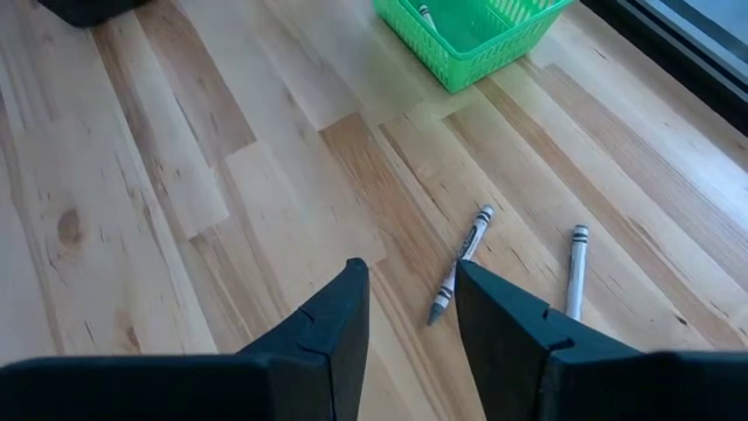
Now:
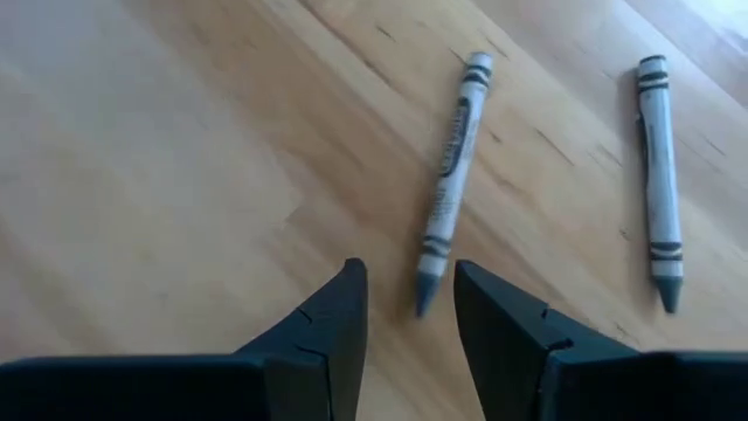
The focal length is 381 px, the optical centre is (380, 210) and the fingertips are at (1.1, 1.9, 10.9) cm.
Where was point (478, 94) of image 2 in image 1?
[481, 225]
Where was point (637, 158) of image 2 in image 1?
[566, 275]
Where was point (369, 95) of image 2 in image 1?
[430, 214]
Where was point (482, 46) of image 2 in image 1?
[491, 202]
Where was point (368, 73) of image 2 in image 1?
[432, 204]
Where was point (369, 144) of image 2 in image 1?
[424, 237]
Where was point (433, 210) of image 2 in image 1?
[448, 274]
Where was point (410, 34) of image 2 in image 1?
[457, 190]
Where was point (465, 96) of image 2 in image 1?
[475, 225]
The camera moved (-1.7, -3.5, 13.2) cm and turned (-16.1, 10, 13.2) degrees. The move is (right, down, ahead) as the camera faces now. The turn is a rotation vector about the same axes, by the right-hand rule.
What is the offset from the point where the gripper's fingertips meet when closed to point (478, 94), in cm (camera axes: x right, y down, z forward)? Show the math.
Same point in image 1: (481, 225)
Lens distortion: small
With the camera's turn undone = (481, 225) rotated by (16.1, -10, -13.2) degrees = (403, 102)
Shift in x = 403 - 478 = -75 px
Pixels from centre = 403 - 380 = 23 px
Depth = (focal length × move right - pixels from centre × move ahead) / shift = (381 × (-1.7) - 23 × 13.2) / (-75) = (-647.7 - 303.6) / (-75) = -951.3 / (-75) = 12.7 cm
Right of the camera = (x - centre x) × depth / focal length = (478 - 380) × 12.7 / 381 = 3.3 cm
Down from the camera = (y - centre y) × depth / focal length = (94 - 210) × 12.7 / 381 = -3.9 cm
Offset = (right, down, depth) - fingertips = (3.3, -3.9, 12.7) - (1.1, 1.9, 10.9) = (2.2, -5.8, 1.8) cm
If I closed now, would that point be between the fingertips? no
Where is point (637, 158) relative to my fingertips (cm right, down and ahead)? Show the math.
Same point in image 1: (566, 275)
Lens distortion: small
With the camera's turn undone = (566, 275) rotated by (16.1, -10, -13.2) degrees = (488, 133)
Shift in x = 488 - 637 = -149 px
Pixels from centre = 488 - 380 = 108 px
Depth = (focal length × move right - pixels from centre × move ahead) / shift = (381 × (-1.7) - 108 × 13.2) / (-149) = (-647.7 - 1425.6) / (-149) = -2073.3 / (-149) = 13.9 cm
Right of the camera = (x - centre x) × depth / focal length = (637 - 380) × 13.9 / 381 = 9.4 cm
Down from the camera = (y - centre y) × depth / focal length = (158 - 210) × 13.9 / 381 = -1.9 cm
Offset = (right, down, depth) - fingertips = (9.4, -1.9, 13.9) - (1.1, 1.9, 10.9) = (8.3, -3.8, 3.0) cm
If I closed now, would that point be between the fingertips? no
